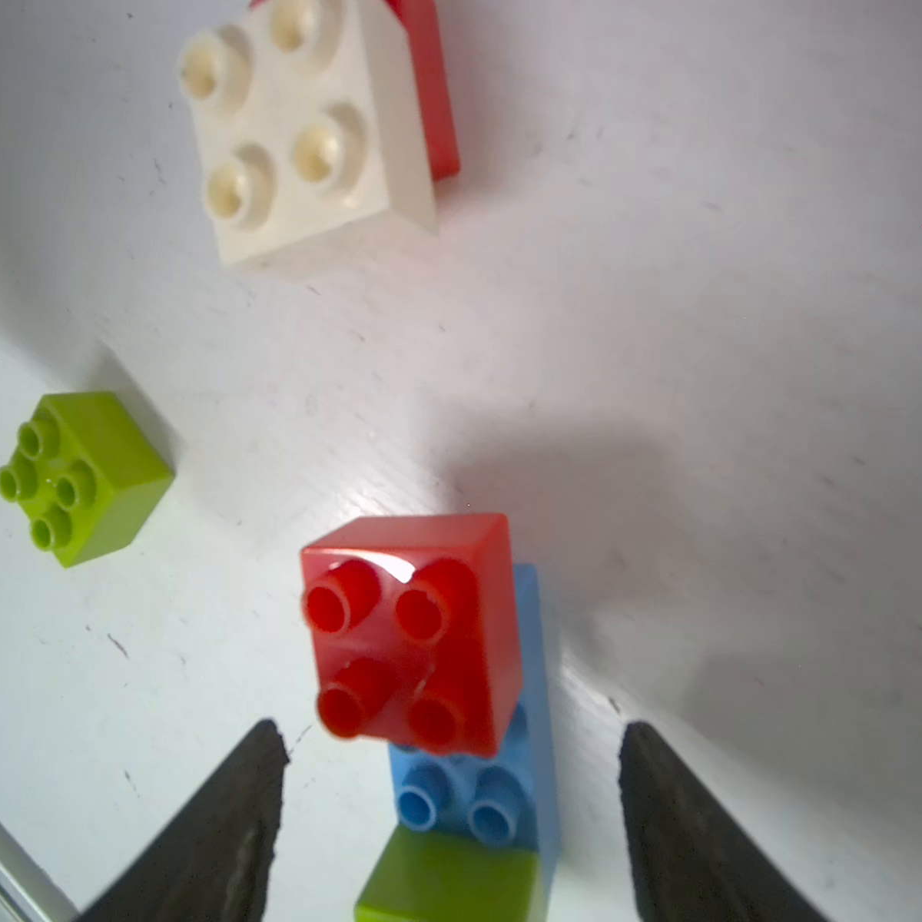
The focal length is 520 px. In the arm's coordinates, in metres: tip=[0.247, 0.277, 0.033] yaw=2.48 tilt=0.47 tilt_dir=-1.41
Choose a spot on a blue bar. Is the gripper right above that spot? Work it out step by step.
Blue bar: at (452, 798)
Spot straight below the gripper: (483, 672)
Error right in the image ~ 0.000 m
Error up in the image ~ -0.014 m
Image right, in the arm's axes = (cos(yaw), sin(yaw)) = (cos(2.48), sin(2.48)) = (-0.789, 0.614)
Image up, in the arm's axes = (-sin(yaw), cos(yaw)) = (-0.614, -0.789)
Move = error right * image right + error up * image up = 0.000 * (-0.789, 0.614) + (-0.014) * (-0.614, -0.789) = (0.009, 0.011) m
Target = tip + move = (0.247, 0.277) + (0.009, 0.011) = (0.256, 0.288) m
Length of the move = sqrt(0.009**2 + 0.011**2) = 0.014 m
Lined up (within 0.02 m)? 0.014 < 0.02, so yes
